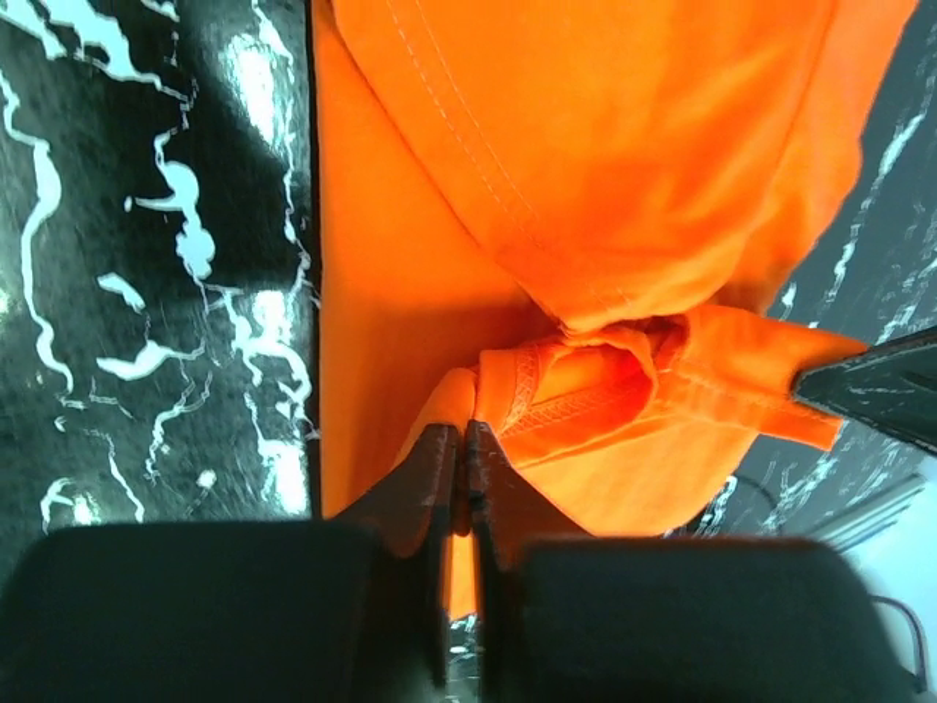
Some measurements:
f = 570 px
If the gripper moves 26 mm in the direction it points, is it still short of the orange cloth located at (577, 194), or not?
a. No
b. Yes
b. Yes
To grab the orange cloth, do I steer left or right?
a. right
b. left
a. right
